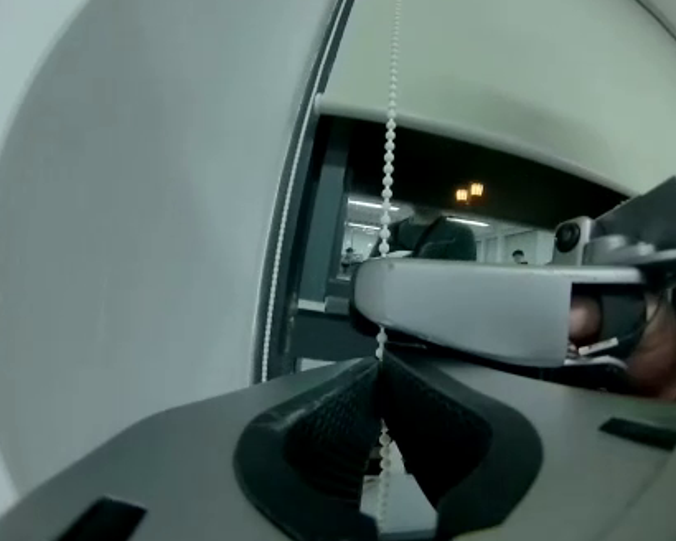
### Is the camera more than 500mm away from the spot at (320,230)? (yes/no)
No

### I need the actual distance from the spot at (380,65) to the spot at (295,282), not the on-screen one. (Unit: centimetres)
28cm

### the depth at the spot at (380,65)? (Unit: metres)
0.23m

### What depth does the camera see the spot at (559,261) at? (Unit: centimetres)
11cm

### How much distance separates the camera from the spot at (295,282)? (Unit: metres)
0.30m

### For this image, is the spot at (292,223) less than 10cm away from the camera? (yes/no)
No

